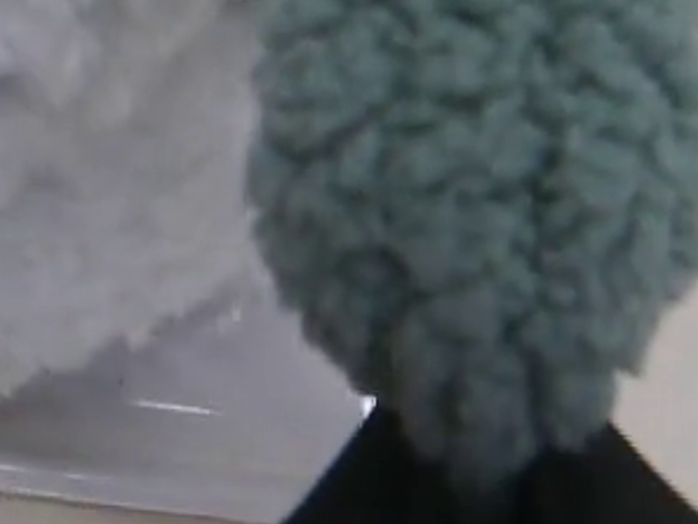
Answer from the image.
Is point x=144, y=370 in excess of 40 cm from the lens? (yes/no)
no
Where along the depth axis is point x=205, y=259, counting from the camera? Reply in plain English.
Estimated at 17.6 cm.
Which would the camera see as farther away: point x=459, y=511 or point x=177, y=224? Reply in plain English.
Looks like point x=177, y=224.
Tell me how far into the scene point x=102, y=290 sits, measured from the camera. Reply in plain English.
I'd estimate 17.2 cm.
Which one is more distant from the lens: point x=52, y=207 or point x=445, y=466? Reply in plain English.
That would be point x=52, y=207.
What's the spatial distance between point x=144, y=370 and point x=52, y=207? Reply in plain English.
Estimated: 10.1 cm.
